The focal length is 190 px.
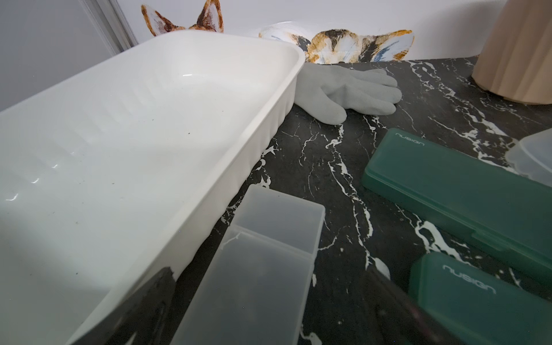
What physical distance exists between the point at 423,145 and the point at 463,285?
119mm

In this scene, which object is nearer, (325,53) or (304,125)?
(304,125)

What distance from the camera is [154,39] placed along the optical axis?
0.293m

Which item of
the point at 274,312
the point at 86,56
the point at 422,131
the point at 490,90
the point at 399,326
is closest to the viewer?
the point at 399,326

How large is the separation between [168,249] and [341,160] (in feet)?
0.605

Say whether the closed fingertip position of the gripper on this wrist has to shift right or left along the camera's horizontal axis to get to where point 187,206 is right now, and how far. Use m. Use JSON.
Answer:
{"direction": "left", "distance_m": 0.050}

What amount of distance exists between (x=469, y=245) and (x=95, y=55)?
1.866 feet

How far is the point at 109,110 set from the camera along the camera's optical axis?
0.266 m

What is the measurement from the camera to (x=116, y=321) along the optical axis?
2.58 inches

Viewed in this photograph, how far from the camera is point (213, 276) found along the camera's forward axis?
149mm

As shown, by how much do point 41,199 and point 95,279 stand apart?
12.7 cm

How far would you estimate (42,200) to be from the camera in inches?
8.16

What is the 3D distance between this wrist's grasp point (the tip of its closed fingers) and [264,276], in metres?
0.059

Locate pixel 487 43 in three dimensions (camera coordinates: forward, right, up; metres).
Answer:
(0.267, 0.303, 0.162)

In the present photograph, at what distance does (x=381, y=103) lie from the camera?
9.64 inches

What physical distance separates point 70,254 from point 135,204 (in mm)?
61

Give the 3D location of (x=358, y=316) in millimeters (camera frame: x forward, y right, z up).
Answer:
(134, 62, -97)

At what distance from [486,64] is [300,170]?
1.006ft

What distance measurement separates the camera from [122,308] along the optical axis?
0.233ft

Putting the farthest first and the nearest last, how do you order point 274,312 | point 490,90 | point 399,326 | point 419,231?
point 490,90
point 419,231
point 274,312
point 399,326

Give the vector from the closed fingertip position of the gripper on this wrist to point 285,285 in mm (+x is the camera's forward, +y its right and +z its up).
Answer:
(49, 11, -31)

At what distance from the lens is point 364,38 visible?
373mm

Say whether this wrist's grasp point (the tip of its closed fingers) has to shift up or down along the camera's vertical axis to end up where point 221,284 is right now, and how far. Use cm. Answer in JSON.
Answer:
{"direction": "down", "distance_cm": 3.2}

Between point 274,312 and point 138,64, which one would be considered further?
point 138,64

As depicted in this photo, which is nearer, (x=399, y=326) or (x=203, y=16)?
(x=399, y=326)

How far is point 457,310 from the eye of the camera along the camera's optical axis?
112 mm

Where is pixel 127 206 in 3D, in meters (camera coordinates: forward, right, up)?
(0.199, -0.147, -0.037)
